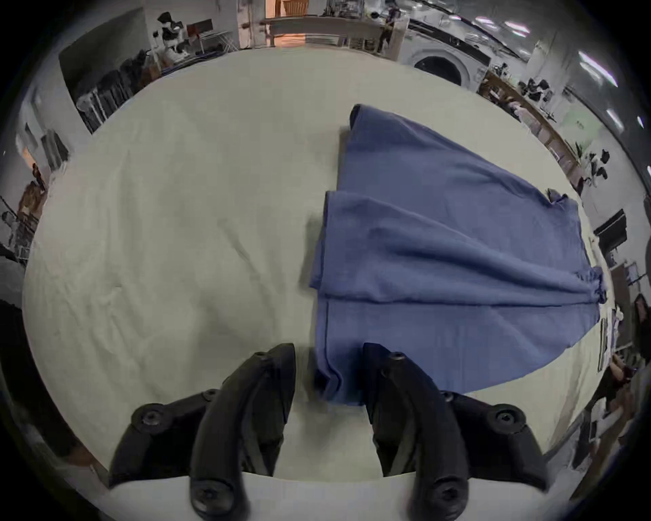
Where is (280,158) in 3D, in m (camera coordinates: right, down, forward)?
(-0.039, -0.087, 0.147)

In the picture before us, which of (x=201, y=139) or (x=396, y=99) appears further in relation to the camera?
(x=396, y=99)

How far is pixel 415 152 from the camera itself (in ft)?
0.551

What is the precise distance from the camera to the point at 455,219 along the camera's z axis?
16.5 cm

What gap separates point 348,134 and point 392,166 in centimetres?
5.6

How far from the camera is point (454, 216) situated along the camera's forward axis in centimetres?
16.5

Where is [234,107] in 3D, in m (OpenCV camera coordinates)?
(-0.116, -0.197, 0.178)

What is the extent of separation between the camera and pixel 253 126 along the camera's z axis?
0.162 m

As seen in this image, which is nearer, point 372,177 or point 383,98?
point 372,177

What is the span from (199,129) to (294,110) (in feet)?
0.376

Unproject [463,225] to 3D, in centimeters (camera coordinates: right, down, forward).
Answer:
(14.3, -3.7, 16.5)

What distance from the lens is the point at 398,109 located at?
8.29 inches

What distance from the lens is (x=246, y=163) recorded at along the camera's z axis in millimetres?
143

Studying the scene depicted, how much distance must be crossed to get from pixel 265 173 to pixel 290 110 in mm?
111

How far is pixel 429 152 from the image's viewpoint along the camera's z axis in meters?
0.168

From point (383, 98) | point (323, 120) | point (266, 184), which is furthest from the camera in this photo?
point (383, 98)

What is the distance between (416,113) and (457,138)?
0.237ft

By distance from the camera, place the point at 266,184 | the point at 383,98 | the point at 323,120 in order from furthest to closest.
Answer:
the point at 383,98
the point at 323,120
the point at 266,184

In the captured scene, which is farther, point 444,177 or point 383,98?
point 383,98

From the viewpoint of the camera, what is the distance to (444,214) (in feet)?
0.537

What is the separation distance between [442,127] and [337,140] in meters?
0.189

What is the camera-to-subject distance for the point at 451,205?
0.544ft

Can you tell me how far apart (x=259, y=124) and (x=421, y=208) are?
185 millimetres
